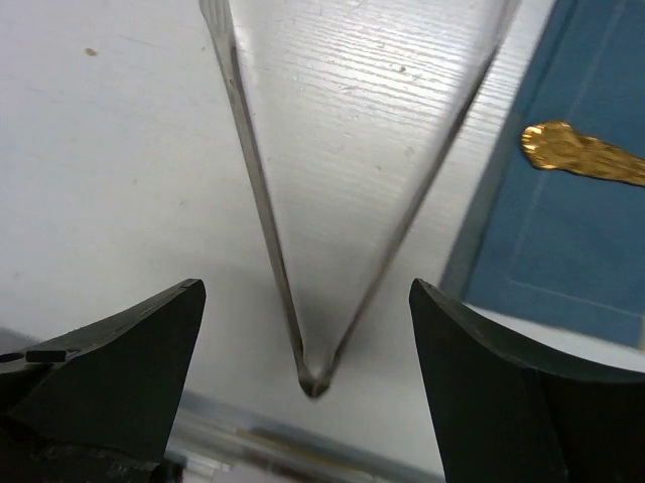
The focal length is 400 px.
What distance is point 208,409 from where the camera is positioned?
0.285 metres

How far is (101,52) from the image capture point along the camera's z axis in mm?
233

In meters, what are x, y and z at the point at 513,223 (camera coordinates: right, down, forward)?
(0.110, -0.014, 0.226)

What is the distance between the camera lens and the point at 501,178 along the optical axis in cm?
22.1

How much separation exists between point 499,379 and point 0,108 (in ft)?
1.039

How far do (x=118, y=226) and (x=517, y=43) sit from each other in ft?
0.852

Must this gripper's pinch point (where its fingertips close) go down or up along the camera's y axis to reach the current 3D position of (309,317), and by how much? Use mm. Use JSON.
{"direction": "down", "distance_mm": 29}

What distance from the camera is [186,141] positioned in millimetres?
239

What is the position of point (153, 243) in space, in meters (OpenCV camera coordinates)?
(-0.111, -0.003, 0.258)

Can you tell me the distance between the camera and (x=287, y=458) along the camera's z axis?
0.287m

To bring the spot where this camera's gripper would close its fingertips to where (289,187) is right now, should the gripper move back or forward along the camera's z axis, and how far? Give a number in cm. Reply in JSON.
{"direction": "forward", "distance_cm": 8.9}

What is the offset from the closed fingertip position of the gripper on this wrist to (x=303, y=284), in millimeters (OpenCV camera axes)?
(-6, 7, 102)

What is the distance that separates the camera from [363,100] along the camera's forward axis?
221mm

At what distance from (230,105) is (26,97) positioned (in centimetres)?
13.3

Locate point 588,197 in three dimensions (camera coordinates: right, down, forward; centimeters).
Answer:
(14.7, -2.8, 21.7)

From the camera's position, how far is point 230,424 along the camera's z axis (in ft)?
0.937

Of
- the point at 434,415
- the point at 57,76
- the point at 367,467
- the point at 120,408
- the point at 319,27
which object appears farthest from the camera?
the point at 367,467

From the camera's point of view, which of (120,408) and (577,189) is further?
(577,189)

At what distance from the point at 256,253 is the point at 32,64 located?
17.9cm

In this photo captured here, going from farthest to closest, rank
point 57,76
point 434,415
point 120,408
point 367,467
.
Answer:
point 367,467, point 57,76, point 434,415, point 120,408

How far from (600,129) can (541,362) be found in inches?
7.48

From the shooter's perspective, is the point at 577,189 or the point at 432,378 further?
the point at 577,189

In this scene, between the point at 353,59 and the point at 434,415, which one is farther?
the point at 353,59

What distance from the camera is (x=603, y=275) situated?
225 mm

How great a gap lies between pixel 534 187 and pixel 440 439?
0.532ft

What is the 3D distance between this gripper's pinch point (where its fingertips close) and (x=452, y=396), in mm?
65

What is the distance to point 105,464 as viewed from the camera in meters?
0.086
